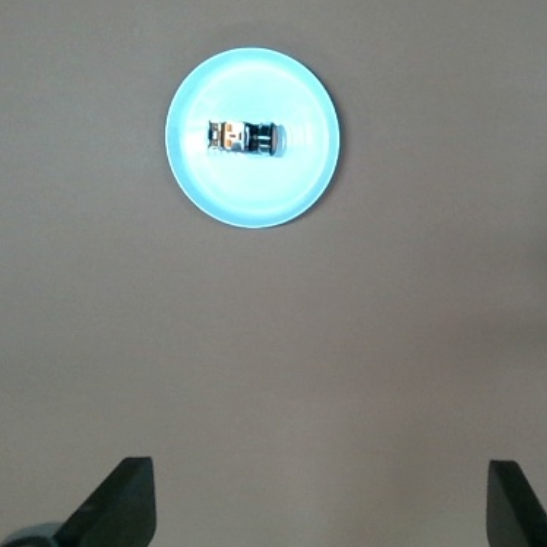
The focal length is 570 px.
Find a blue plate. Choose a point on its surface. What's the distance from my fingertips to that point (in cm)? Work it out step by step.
Where the fingertips would meet: at (321, 491), depth ≈ 16.4 cm
Blue plate: at (253, 190), depth ≈ 61.2 cm
Forward = object depth − fingertip depth = 61.2 − 16.4 = 44.8 cm
Right of the fingertips ≈ -10.1 cm
Down from the fingertips ≈ -15.5 cm
Straight-line distance = √(forward² + right² + down²) = √(44.8² + (-10.1)² + (-15.5)²) = 48.5 cm
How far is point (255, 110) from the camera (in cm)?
59.6
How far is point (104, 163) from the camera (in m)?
0.621
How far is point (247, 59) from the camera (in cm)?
58.4
